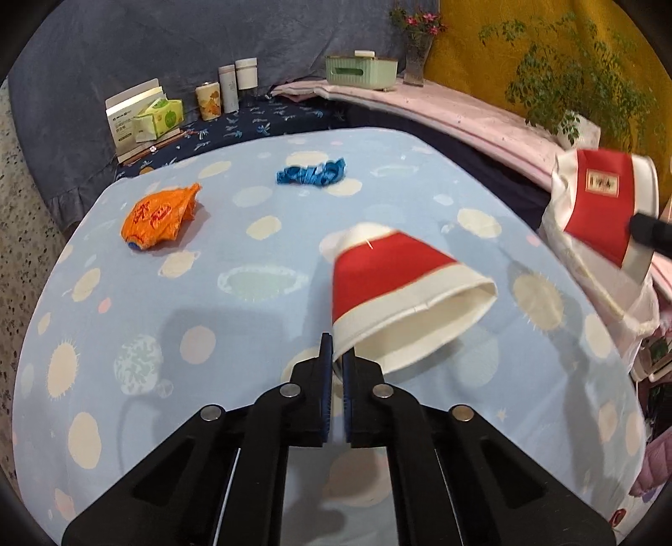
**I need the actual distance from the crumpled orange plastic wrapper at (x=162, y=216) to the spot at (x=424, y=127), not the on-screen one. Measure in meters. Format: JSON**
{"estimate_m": 0.539}

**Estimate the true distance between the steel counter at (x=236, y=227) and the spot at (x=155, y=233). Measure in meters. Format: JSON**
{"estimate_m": null}

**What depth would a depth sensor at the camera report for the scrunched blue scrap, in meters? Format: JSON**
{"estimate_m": 0.284}

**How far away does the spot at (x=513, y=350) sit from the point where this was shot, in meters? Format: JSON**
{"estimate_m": 0.149}

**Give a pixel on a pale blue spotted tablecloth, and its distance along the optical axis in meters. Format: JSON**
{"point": [139, 319], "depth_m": 0.165}

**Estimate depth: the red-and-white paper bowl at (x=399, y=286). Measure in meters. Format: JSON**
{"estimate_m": 0.119}

